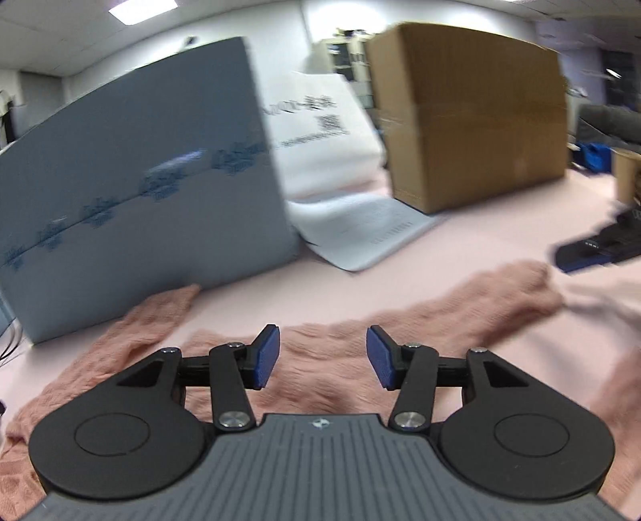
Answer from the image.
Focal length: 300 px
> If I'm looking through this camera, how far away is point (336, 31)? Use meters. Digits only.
3.041
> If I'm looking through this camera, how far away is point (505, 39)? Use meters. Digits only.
0.318
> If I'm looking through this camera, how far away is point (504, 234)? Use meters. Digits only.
0.329
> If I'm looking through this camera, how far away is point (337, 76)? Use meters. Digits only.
0.613
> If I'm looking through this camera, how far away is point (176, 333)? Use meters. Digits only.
0.283
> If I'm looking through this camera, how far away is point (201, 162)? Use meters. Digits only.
0.287
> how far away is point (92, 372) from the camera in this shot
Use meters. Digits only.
0.216
